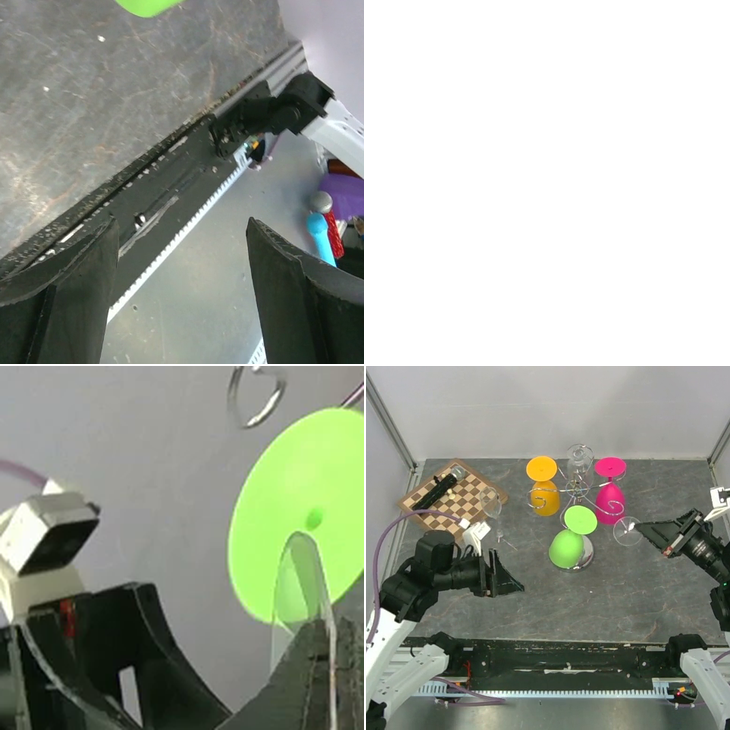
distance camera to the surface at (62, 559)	473 mm
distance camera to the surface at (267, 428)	962 mm
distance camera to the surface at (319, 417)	277 mm
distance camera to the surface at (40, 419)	882 mm
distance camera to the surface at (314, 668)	112 mm
